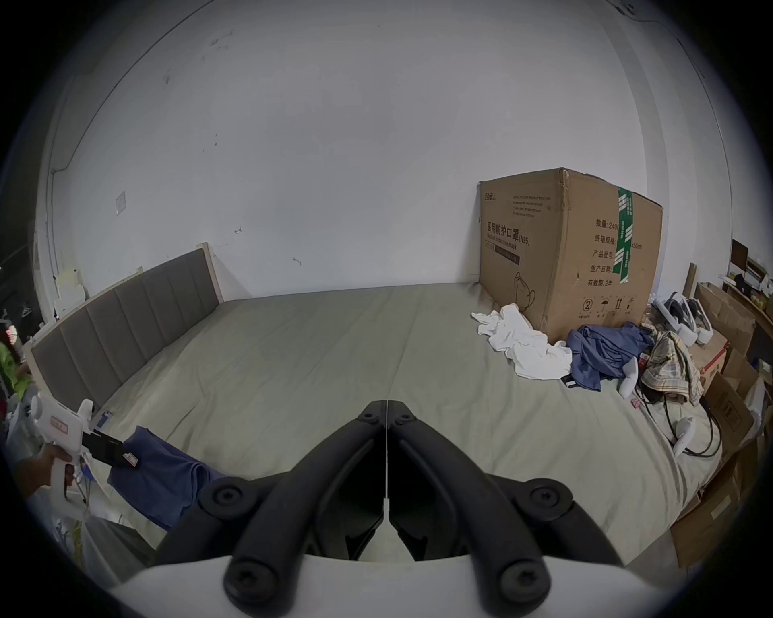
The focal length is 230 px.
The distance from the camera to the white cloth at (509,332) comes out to 59.8 cm.
